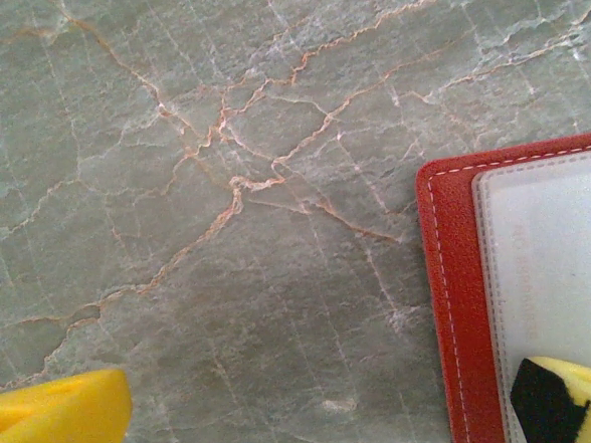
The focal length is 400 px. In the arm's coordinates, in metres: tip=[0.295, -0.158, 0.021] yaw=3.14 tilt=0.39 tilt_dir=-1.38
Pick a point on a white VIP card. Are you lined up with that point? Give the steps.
White VIP card: pixel (559, 218)
Spot straight below the gripper: (325, 358)
Error right in the image ≈ 0.053 m
Error up in the image ≈ 0.037 m
Image right, in the arm's axes = (cos(yaw), sin(yaw)) = (cos(3.14), sin(3.14)) = (-1.000, 0.002)
Image up, in the arm's axes = (-sin(yaw), cos(yaw)) = (-0.002, -1.000)
Move = error right × image right + error up × image up = 0.053 × (-1.000, 0.002) + 0.037 × (-0.002, -1.000) = (-0.053, -0.037) m
New position = tip + move = (0.295, -0.158) + (-0.053, -0.037) = (0.242, -0.195) m
Distance to move = √((-0.053)² + (-0.037)²) = 0.065 m
Lined up (within 0.02 m)? 0.065 ≥ 0.02, so no
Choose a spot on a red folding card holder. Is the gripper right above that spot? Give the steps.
Red folding card holder: pixel (445, 195)
Spot straight below the gripper: (325, 358)
Error right in the image ≈ 0.030 m
Error up in the image ≈ 0.042 m
Image right, in the arm's axes = (cos(yaw), sin(yaw)) = (cos(3.14), sin(3.14)) = (-1.000, 0.002)
Image up, in the arm's axes = (-sin(yaw), cos(yaw)) = (-0.002, -1.000)
Move = error right × image right + error up × image up = 0.030 × (-1.000, 0.002) + 0.042 × (-0.002, -1.000) = (-0.030, -0.042) m
New position = tip + move = (0.295, -0.158) + (-0.030, -0.042) = (0.265, -0.200) m
Distance to move = √((-0.030)² + (-0.042)²) = 0.052 m
Lined up (within 0.02 m)? 0.052 ≥ 0.02, so no
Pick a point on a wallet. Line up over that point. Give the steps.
Wallet: pixel (533, 226)
Spot straight below the gripper: (325, 358)
Error right in the image ≈ 0.048 m
Error up in the image ≈ 0.035 m
Image right, in the arm's axes = (cos(yaw), sin(yaw)) = (cos(3.14), sin(3.14)) = (-1.000, 0.002)
Image up, in the arm's axes = (-sin(yaw), cos(yaw)) = (-0.002, -1.000)
Move = error right × image right + error up × image up = 0.048 × (-1.000, 0.002) + 0.035 × (-0.002, -1.000) = (-0.048, -0.035) m
New position = tip + move = (0.295, -0.158) + (-0.048, -0.035) = (0.247, -0.193) m
Distance to move = √((-0.048)² + (-0.035)²) = 0.059 m
Lined up before the move (within 0.02 m)? 0.059 ≥ 0.02, so no
